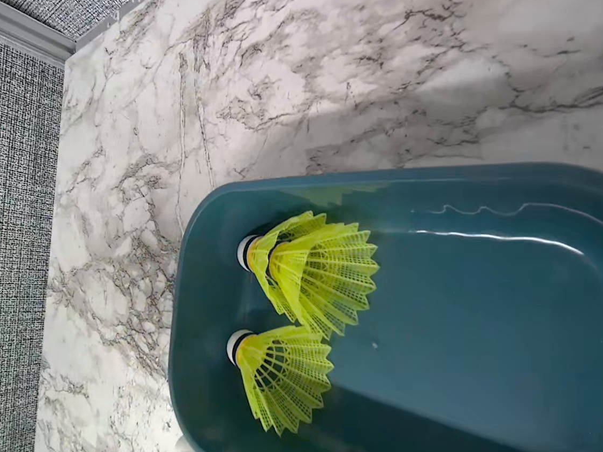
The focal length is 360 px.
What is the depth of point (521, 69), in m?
0.183
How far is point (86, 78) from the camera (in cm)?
54.0
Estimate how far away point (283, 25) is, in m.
0.291
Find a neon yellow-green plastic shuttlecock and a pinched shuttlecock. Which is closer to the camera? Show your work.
Neon yellow-green plastic shuttlecock: pixel (323, 266), depth: about 22.3 cm
Pinched shuttlecock: pixel (281, 359), depth: about 25.6 cm
Depths: 22.3 < 25.6
Answer: neon yellow-green plastic shuttlecock
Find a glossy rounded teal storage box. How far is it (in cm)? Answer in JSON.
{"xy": [527, 395], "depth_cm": 17.3}
